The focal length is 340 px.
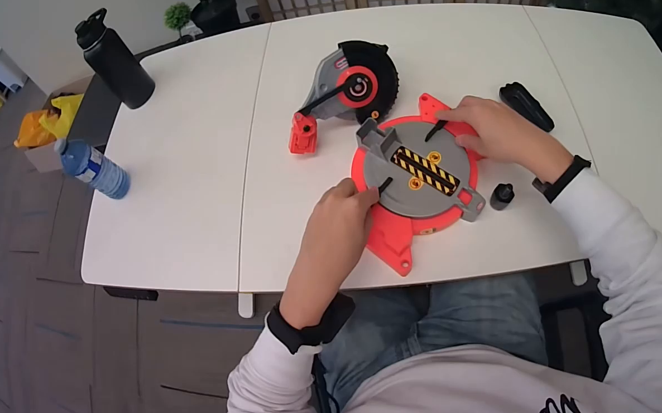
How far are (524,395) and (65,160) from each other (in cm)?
79.8

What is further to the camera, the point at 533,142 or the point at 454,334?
the point at 454,334

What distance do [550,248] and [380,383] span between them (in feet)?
1.087

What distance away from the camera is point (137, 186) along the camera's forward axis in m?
0.646

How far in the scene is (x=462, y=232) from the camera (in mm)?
475

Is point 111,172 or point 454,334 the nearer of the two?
point 454,334

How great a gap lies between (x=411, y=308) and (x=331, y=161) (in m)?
0.297

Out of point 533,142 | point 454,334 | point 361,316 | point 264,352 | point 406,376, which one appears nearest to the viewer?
point 533,142

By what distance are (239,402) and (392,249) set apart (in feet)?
0.948

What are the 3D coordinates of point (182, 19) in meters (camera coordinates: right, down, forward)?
(-0.621, -0.731, 1.140)

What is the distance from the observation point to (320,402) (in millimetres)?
642

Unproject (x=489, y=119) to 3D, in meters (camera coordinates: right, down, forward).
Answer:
(0.192, -0.107, 0.379)

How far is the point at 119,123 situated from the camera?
0.731 m

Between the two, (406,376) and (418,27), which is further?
(418,27)

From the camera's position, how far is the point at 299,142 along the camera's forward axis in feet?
1.744

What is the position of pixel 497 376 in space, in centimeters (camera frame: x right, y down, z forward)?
(18.9, 20.5, 33.6)

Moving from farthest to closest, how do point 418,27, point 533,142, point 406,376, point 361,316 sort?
point 418,27
point 361,316
point 406,376
point 533,142

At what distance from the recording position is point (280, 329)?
1.227 feet

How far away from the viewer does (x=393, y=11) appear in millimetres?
663

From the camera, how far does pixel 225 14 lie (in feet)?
3.803

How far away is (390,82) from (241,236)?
346 mm

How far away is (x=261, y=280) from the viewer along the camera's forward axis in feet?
1.685

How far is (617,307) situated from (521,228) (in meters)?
0.211
